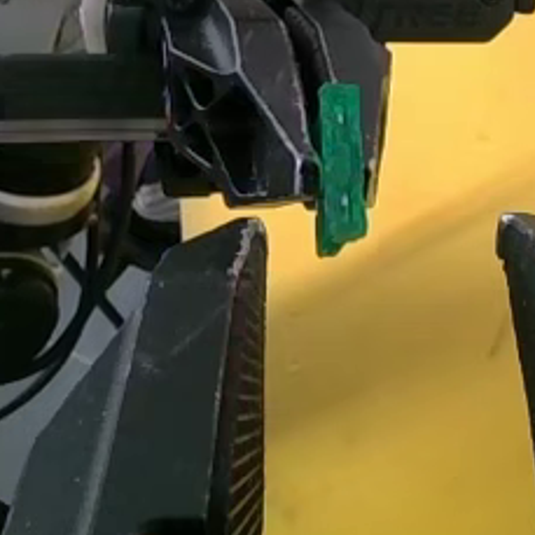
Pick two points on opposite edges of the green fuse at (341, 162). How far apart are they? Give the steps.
Actual size ~ 1.9 cm
Edge pixels: (341, 85), (341, 248)
Size in the image = 248 - 85 = 163 px
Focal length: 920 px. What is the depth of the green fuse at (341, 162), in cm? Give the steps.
Distance from the camera = focal length * actual size / size in the image = 920 * 1.9 / 163 = 10.7 cm
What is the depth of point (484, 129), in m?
0.380
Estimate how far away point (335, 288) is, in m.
0.355
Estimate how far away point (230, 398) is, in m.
0.068
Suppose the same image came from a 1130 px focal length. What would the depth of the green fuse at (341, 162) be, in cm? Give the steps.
Distance from the camera = focal length * actual size / size in the image = 1130 * 1.9 / 163 = 13.2 cm
